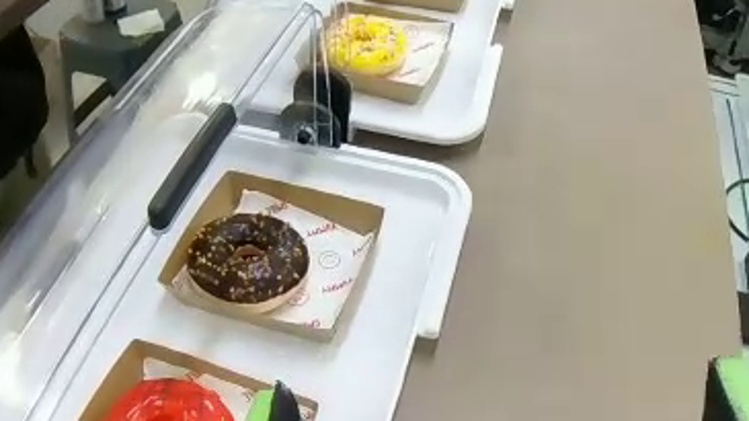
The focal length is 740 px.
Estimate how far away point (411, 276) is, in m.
0.58
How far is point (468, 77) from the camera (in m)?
0.79
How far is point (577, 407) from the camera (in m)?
0.52
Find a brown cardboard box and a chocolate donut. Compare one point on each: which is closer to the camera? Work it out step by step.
Brown cardboard box: at (353, 214), depth ≈ 60.1 cm
Chocolate donut: at (249, 259), depth ≈ 53.4 cm
Comparison: 53.4 < 60.1
Closer: chocolate donut
